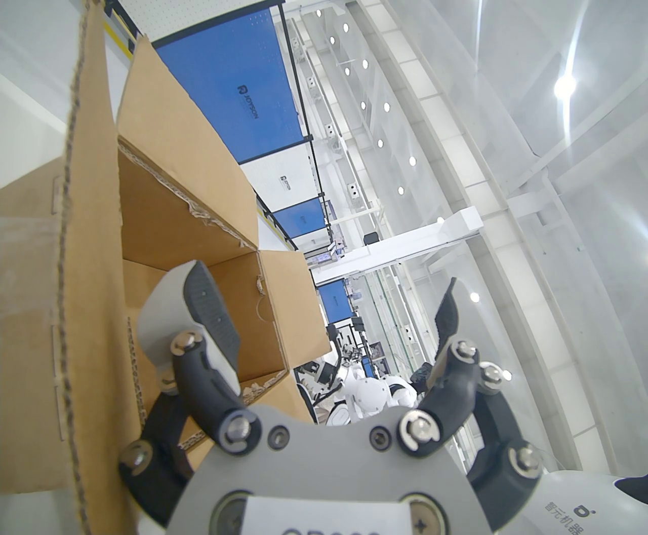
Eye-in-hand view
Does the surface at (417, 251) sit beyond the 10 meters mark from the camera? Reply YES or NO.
NO
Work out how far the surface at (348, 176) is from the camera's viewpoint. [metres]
7.23 meters
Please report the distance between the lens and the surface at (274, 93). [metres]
2.22 meters
